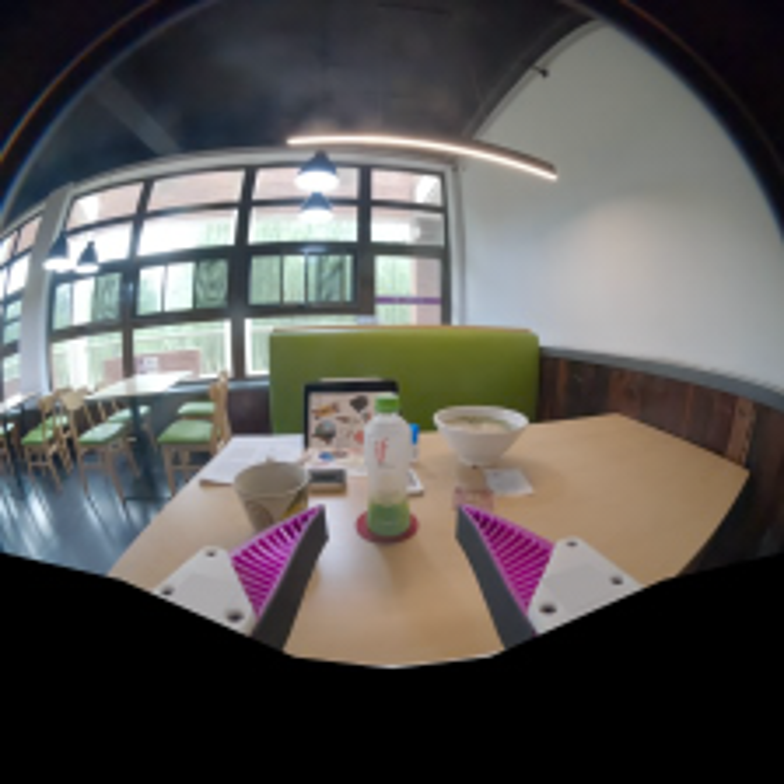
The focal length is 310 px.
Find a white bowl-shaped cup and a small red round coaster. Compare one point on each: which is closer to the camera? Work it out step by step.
White bowl-shaped cup: pixel (474, 435), depth ≈ 53.8 cm
Small red round coaster: pixel (362, 530), depth ≈ 39.8 cm
Compare the depths: 39.8 < 53.8
Closer to the camera: small red round coaster
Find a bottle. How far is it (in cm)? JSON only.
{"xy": [386, 435], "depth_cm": 36.0}
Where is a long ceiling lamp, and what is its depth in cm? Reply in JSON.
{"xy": [481, 152], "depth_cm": 95.5}
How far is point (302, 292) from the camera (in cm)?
300.9
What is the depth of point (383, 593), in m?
0.28
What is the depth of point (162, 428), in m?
2.46
